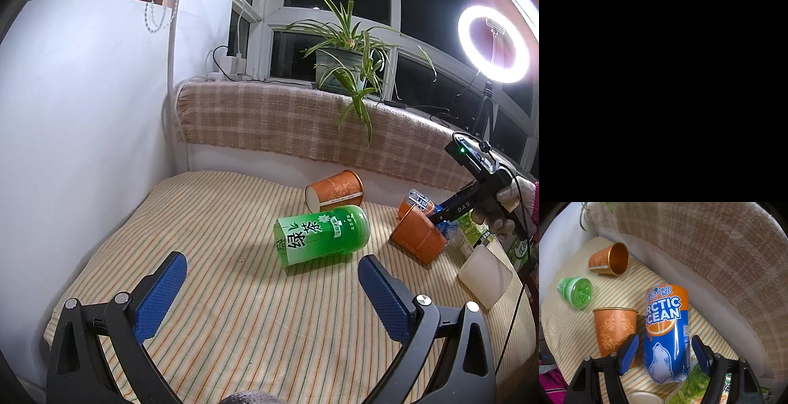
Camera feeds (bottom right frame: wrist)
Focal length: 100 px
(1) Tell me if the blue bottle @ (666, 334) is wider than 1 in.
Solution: Yes
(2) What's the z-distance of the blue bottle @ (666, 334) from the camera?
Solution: 0.104 m
